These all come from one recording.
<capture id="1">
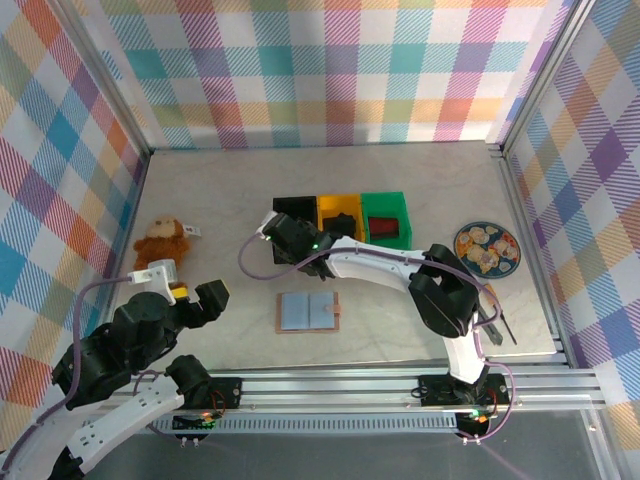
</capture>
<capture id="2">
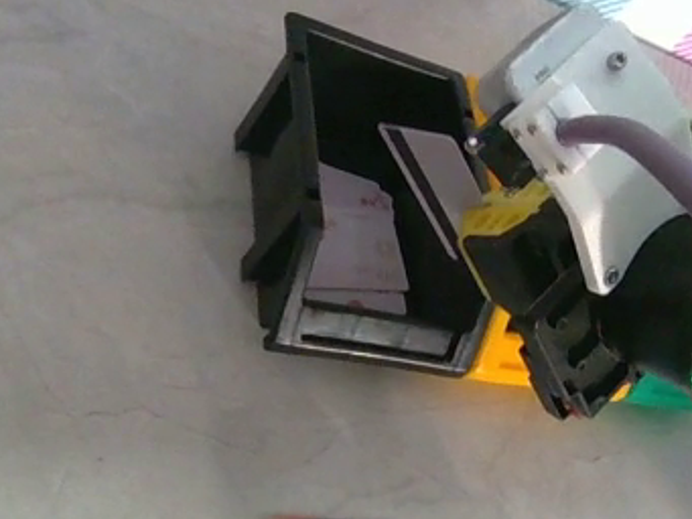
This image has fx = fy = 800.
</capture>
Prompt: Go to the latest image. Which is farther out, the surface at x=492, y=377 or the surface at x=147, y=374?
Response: the surface at x=492, y=377

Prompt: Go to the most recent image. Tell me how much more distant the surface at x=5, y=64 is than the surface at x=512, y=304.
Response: 10.9 centimeters

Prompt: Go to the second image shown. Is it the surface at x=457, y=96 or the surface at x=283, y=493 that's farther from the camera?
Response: the surface at x=457, y=96

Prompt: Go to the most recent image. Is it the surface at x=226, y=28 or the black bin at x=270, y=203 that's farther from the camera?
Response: the surface at x=226, y=28

